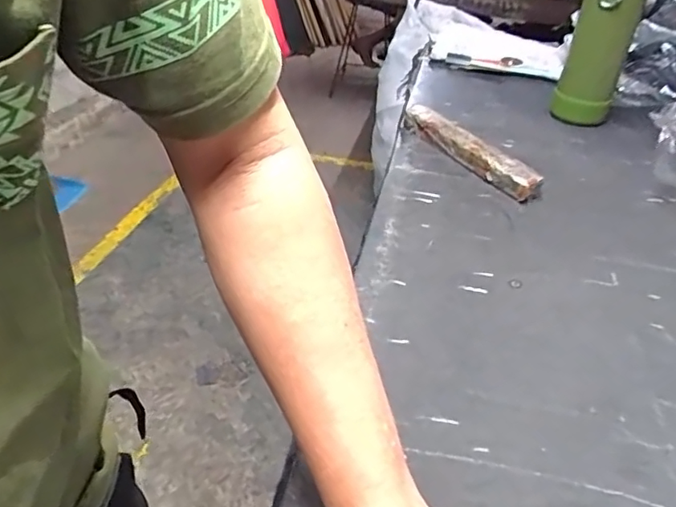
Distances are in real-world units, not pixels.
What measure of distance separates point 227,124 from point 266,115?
0.02 metres

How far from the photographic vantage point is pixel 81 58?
25.8 centimetres

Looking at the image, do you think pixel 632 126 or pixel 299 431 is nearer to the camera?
pixel 299 431

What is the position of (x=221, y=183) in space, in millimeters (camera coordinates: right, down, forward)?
(-66, -40, 322)

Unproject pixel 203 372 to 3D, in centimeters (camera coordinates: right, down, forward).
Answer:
(-39.0, 34.6, 164.1)

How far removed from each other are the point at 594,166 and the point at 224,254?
73.3 centimetres

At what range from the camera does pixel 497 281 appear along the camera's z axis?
0.58 m

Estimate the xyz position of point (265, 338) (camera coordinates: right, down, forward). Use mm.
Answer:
(-41, 48, 316)

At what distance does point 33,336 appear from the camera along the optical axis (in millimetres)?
272

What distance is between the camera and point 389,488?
29.9 cm

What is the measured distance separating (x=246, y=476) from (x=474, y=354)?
1.01m

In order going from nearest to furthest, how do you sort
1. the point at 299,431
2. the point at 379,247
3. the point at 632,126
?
the point at 299,431 < the point at 379,247 < the point at 632,126

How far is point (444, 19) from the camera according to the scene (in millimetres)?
1803

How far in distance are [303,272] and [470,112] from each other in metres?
0.82

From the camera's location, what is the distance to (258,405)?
1.52 m

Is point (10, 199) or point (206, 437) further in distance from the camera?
point (206, 437)

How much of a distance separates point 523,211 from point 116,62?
57.9 centimetres

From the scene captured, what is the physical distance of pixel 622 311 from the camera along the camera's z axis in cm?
56.3

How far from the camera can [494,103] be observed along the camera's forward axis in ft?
3.41

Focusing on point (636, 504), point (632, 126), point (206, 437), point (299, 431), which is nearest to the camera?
point (299, 431)

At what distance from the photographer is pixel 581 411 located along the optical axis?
446 mm

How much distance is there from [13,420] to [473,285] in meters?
0.43

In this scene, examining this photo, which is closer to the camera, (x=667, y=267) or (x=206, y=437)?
(x=667, y=267)
